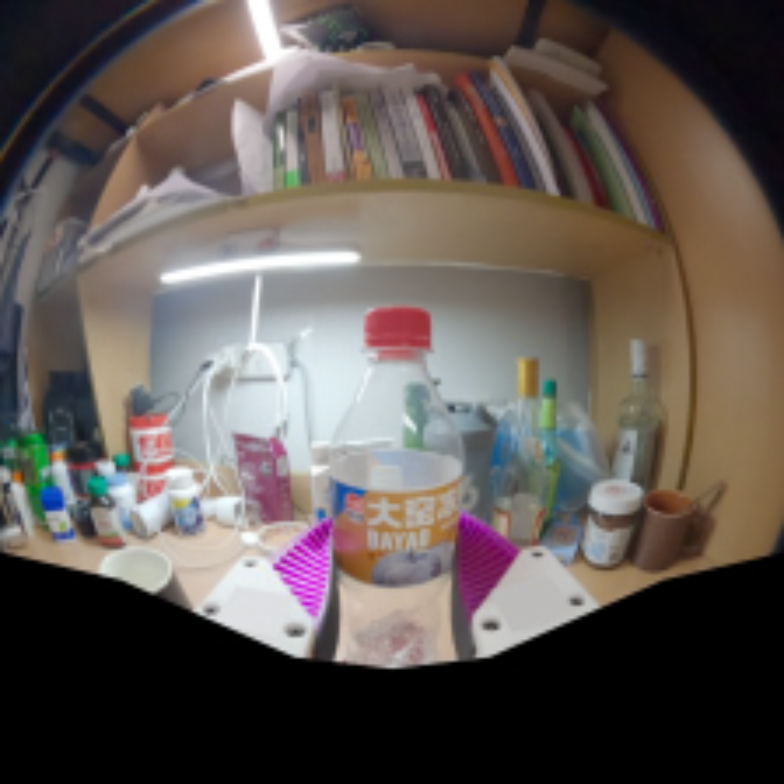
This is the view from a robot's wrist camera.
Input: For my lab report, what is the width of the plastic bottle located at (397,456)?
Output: It's about 0.044 meters across.
